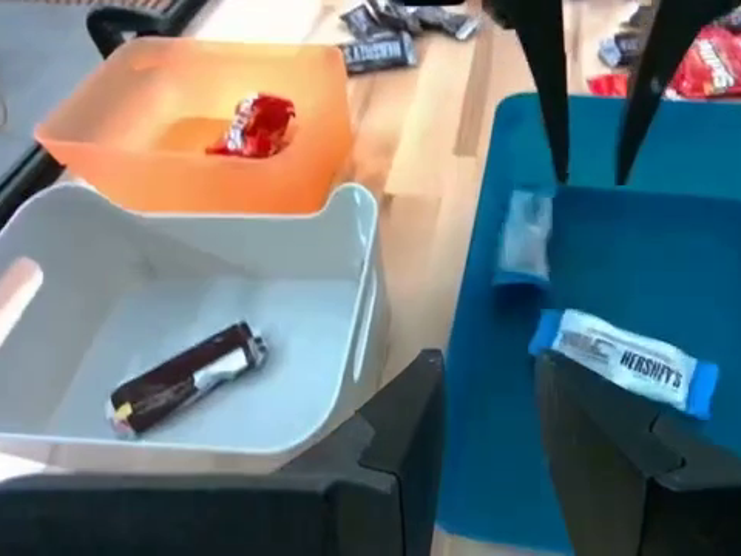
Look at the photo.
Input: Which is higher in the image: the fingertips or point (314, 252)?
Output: Point (314, 252)
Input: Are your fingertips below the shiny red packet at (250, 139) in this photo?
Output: Yes
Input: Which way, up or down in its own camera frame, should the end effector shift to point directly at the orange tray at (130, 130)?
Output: Up
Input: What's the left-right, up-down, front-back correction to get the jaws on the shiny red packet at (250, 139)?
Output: Left by 15.1 centimeters / up by 3.0 centimeters / forward by 27.5 centimeters
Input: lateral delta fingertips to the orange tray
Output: Left by 26.0 centimeters
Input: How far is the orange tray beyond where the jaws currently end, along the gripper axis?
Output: 31.0 centimeters
